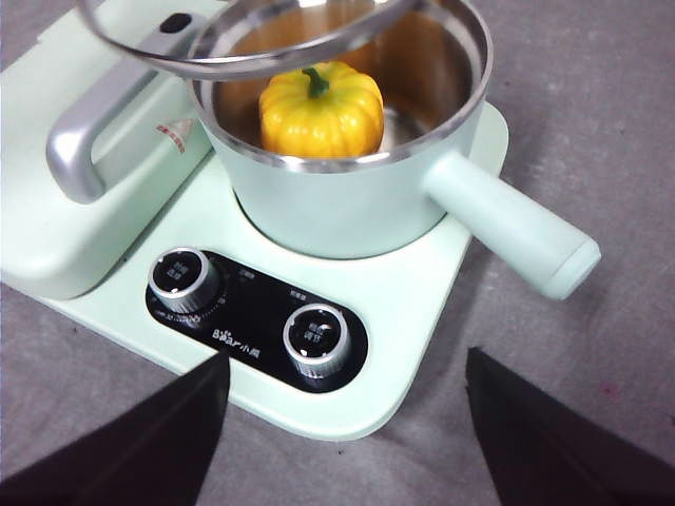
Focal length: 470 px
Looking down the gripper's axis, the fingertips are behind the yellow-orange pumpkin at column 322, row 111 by 0.188 m.
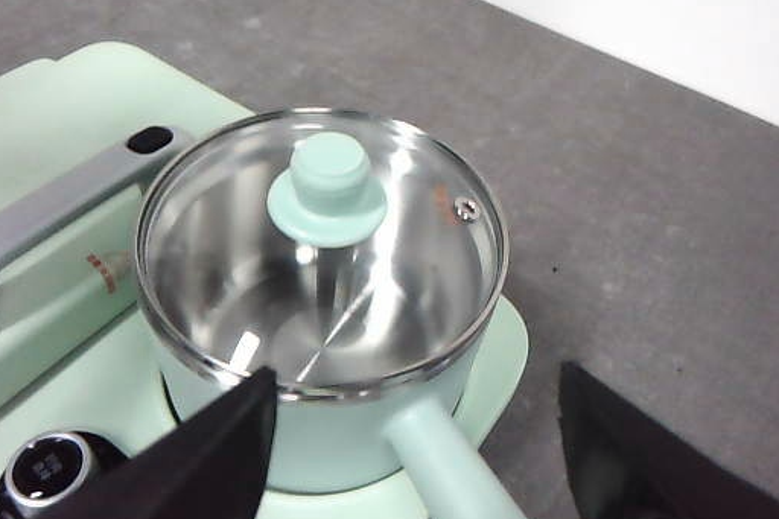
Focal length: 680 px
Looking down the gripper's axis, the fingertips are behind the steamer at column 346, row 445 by 0.121 m.
